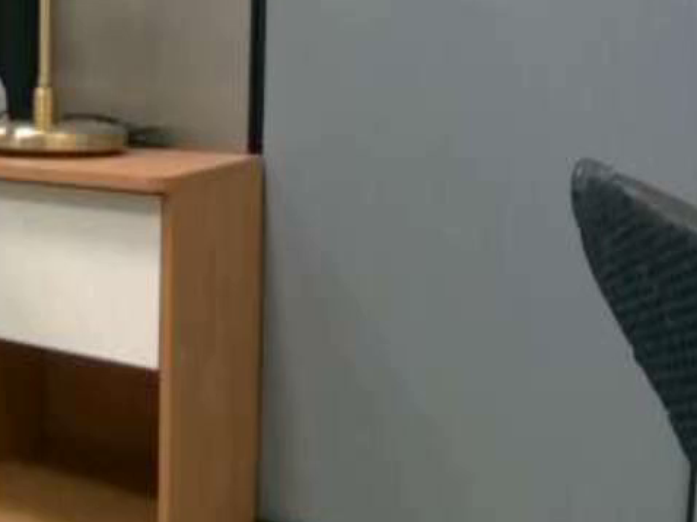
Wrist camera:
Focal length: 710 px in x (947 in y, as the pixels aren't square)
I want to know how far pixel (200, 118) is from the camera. around 96.3 centimetres
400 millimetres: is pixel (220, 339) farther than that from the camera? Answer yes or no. yes
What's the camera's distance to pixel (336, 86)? around 92.6 centimetres
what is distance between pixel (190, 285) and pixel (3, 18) around 49.3 centimetres
